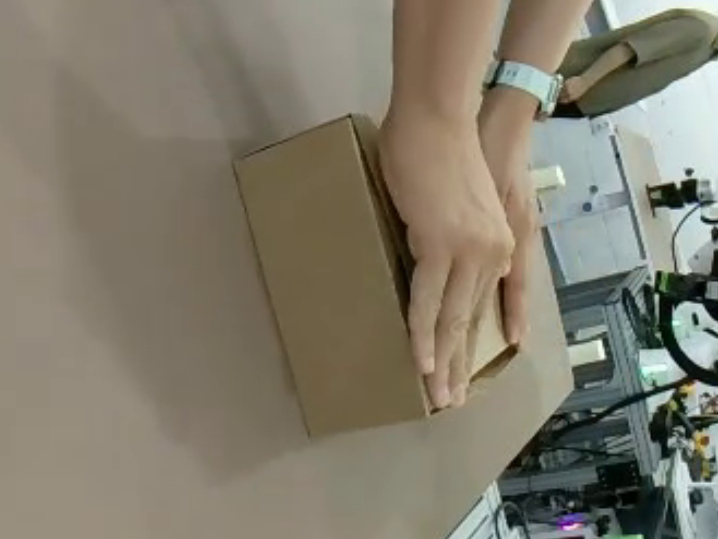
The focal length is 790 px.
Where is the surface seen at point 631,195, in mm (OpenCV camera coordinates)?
(890, -255, 2487)

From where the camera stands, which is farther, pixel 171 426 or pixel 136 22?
pixel 136 22

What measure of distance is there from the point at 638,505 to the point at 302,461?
2.64 m

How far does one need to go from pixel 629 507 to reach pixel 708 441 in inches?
15.74

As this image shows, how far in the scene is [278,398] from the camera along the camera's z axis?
1.524ft

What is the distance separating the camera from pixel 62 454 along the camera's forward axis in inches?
12.38

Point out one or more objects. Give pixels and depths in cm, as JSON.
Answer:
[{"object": "box", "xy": [324, 286], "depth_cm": 46.5}]

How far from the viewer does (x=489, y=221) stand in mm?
441

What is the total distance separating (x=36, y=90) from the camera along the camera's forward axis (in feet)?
1.14

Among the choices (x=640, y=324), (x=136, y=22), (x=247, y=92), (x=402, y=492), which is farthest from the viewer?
(x=640, y=324)

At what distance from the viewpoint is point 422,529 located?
585 millimetres

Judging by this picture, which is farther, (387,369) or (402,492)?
(402,492)

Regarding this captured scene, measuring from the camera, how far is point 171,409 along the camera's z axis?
382 mm

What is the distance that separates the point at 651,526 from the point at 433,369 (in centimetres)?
262.3

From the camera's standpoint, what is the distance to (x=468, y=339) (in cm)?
47.4

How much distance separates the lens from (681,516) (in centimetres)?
244.8

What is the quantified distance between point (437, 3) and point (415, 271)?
0.15 metres

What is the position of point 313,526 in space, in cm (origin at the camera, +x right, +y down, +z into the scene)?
(-2.8, 15.6, 46.2)
